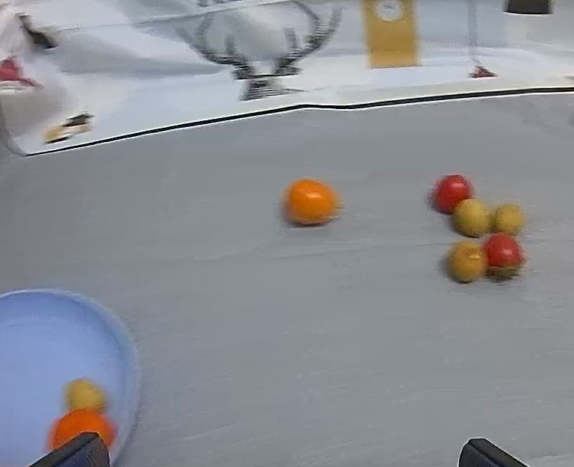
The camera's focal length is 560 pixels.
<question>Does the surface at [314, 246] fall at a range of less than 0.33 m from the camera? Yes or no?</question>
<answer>No</answer>
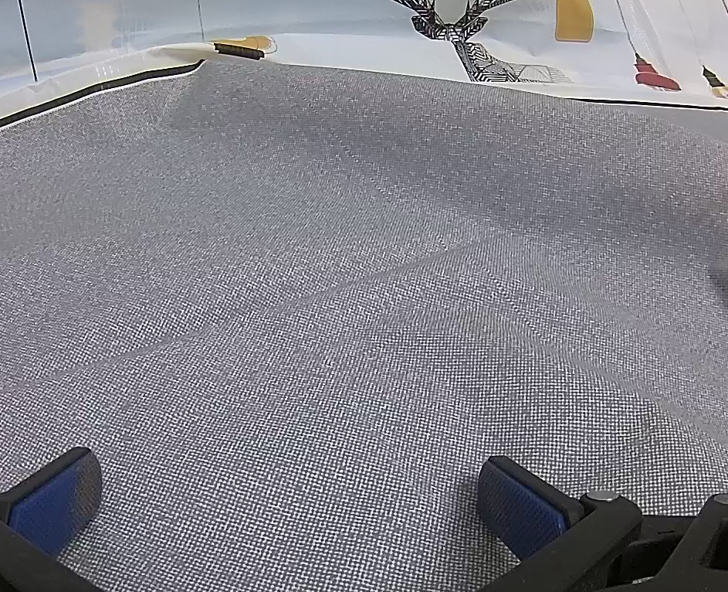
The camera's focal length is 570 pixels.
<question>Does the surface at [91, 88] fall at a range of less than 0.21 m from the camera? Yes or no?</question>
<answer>No</answer>
